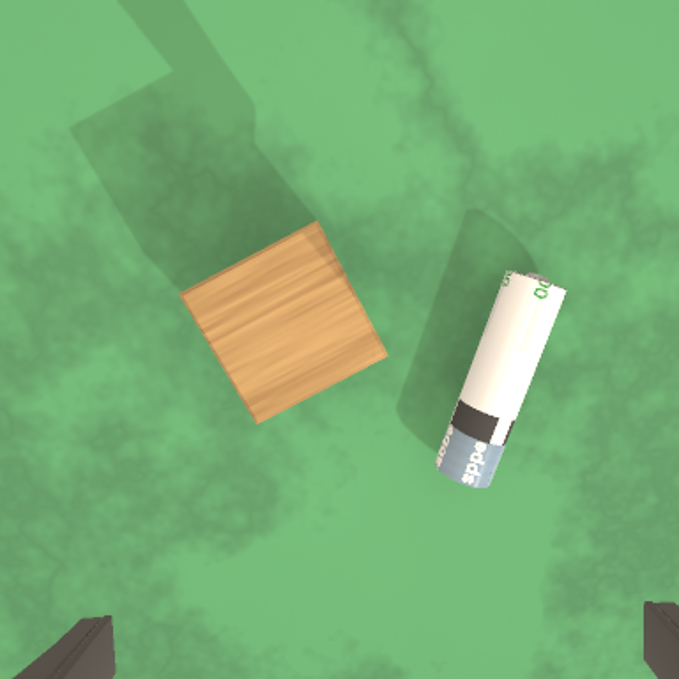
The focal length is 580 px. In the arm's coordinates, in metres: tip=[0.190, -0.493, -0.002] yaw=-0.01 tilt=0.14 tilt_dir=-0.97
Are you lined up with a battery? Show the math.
Battery: at (499, 377)
Where the gripper would land: (352, 459)
Gap right in the image ≈ 0.043 m
Gap up in the image ≈ 0.030 m
Image right, in the arm's axes = (cos(yaw), sin(yaw)) = (cos(-0.01), sin(-0.01)) = (1.000, -0.010)
Image up, in the arm's axes = (-sin(yaw), cos(yaw)) = (0.010, 1.000)
Move = gap right × image right + gap up × image up = 0.043 × (1.000, -0.010) + 0.030 × (0.010, 1.000) = (0.043, 0.030) m
Target = tip + move = (0.190, -0.493) + (0.043, 0.030) = (0.233, -0.463) m
Length of the move = √(0.043² + 0.030²) = 0.052 m
Lined up (within 0.02 m)? 0.052 ≥ 0.02, so no
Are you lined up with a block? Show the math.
Block: at (285, 322)
Where the gripper would land: (352, 459)
Gap right in the image ≈ -0.017 m
Gap up in the image ≈ 0.052 m
Image right, in the arm's axes = (cos(yaw), sin(yaw)) = (cos(-0.01), sin(-0.01)) = (1.000, -0.010)
Image up, in the arm's axes = (-sin(yaw), cos(yaw)) = (0.010, 1.000)
Move = gap right × image right + gap up × image up = -0.017 × (1.000, -0.010) + 0.052 × (0.010, 1.000) = (-0.016, 0.052) m
Target = tip + move = (0.190, -0.493) + (-0.016, 0.052) = (0.174, -0.441) m
Length of the move = √((-0.016)² + 0.052²) = 0.054 m
Lined up (within 0.02 m)? 0.054 ≥ 0.02, so no
